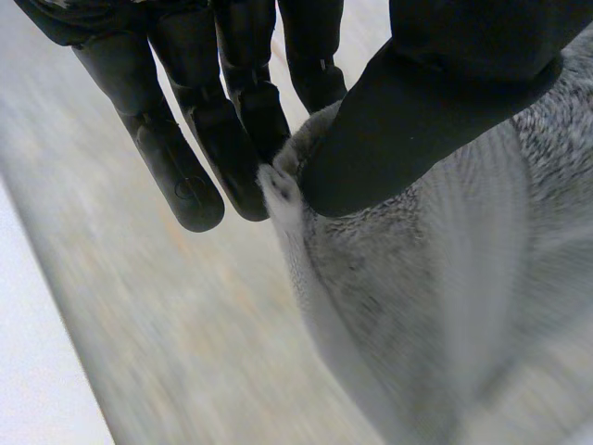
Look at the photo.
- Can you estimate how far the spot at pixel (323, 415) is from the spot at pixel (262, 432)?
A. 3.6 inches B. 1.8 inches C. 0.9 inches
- A
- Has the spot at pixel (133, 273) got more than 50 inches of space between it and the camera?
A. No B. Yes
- A
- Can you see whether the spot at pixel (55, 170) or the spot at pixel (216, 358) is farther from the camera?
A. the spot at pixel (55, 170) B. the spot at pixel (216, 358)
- A
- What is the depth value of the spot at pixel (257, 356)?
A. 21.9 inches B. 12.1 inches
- A
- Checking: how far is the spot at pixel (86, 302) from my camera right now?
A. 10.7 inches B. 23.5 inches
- B
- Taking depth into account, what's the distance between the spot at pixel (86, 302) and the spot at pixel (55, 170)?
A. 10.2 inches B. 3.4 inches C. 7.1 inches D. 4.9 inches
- A
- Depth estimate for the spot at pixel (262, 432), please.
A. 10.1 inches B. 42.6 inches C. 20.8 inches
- C
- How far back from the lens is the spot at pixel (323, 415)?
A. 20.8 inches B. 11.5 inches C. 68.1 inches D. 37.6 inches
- A
